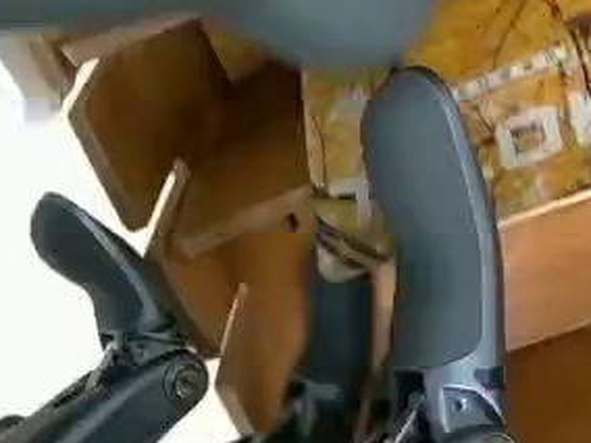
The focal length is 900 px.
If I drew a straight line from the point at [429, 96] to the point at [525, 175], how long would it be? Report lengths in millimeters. 18 mm
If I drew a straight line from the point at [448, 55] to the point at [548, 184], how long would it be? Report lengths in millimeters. 27 mm
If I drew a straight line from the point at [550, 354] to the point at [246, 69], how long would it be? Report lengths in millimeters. 93 mm
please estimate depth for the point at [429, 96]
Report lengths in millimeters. 117 mm
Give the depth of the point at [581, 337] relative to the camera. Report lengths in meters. 0.20 m
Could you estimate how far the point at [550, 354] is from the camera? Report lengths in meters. 0.20 m
